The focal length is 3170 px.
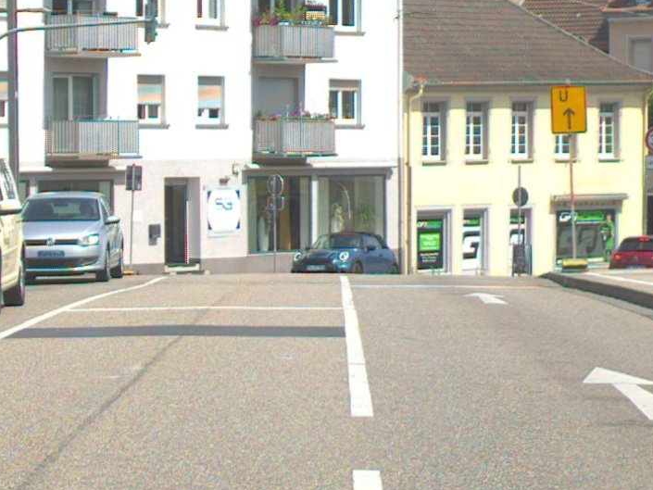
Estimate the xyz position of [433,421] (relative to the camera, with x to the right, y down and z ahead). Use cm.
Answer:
(56, 93, 1676)

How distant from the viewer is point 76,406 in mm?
17673

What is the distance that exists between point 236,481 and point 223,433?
7.93 ft

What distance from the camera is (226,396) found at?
60.9ft

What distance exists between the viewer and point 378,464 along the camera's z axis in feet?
47.3

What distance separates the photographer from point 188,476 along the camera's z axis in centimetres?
1382

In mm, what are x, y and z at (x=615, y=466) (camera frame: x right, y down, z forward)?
(1315, 1002, 14575)

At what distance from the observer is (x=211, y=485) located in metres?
13.3

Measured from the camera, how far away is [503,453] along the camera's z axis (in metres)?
15.1

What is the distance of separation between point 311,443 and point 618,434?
1.81 metres

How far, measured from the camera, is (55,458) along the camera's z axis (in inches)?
572

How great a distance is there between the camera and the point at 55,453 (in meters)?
14.7

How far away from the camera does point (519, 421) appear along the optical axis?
16988 millimetres

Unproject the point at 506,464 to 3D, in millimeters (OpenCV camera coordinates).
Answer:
(817, 991, 14532)
